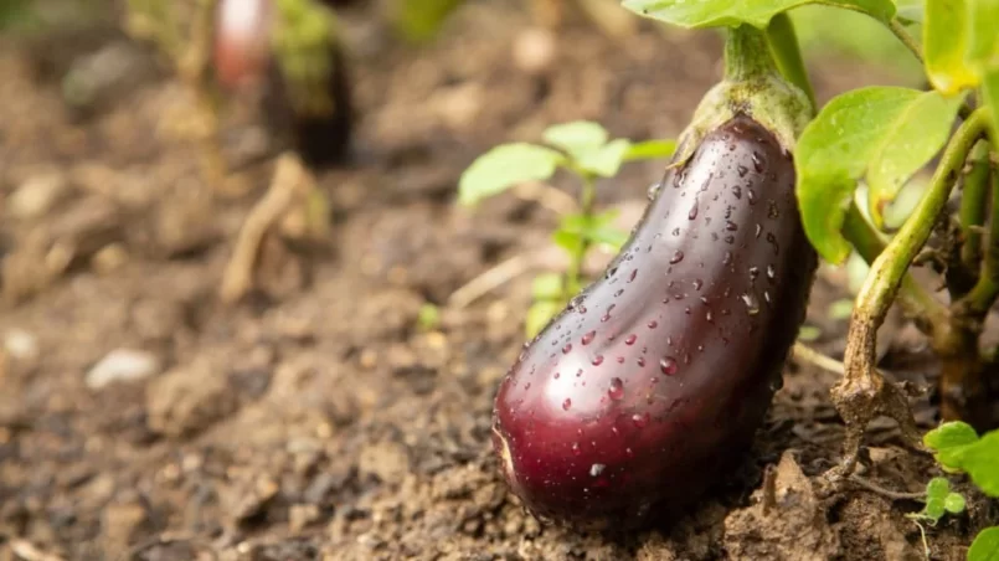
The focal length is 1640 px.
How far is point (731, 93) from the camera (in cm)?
58.5
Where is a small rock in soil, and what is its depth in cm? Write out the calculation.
Position in the image: (189, 400)
Edges: (149, 415), (227, 385)
Size in pixels = √((227 - 149)² + (415 - 385)²) = 84 px
Actual size ≈ 4.0 cm
Depth = focal length · actual size / size in pixels = 1640 · 4.0 / 84 = 78.1 cm
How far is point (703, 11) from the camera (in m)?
0.544
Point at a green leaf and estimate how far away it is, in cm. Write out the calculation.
Position in the image: (842, 159)
Edges: (809, 238), (873, 87)
Size in pixels = √((873 - 809)² + (238 - 87)²) = 164 px
Actual size ≈ 5.2 cm
Depth = focal length · actual size / size in pixels = 1640 · 5.2 / 164 = 52.0 cm
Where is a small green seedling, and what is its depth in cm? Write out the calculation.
Position in the image: (572, 227)
Edges: (530, 336), (577, 121)
Size in pixels = √((577 - 530)² + (336 - 121)²) = 220 px
Actual size ≈ 9.3 cm
Depth = focal length · actual size / size in pixels = 1640 · 9.3 / 220 = 69.3 cm
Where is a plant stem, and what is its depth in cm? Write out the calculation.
Position in the image: (879, 300)
Edges: (849, 472), (978, 109)
Size in pixels = √((978 - 849)² + (472 - 109)²) = 385 px
Actual size ≈ 12.9 cm
Depth = focal length · actual size / size in pixels = 1640 · 12.9 / 385 = 55.0 cm
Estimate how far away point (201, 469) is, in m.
0.734
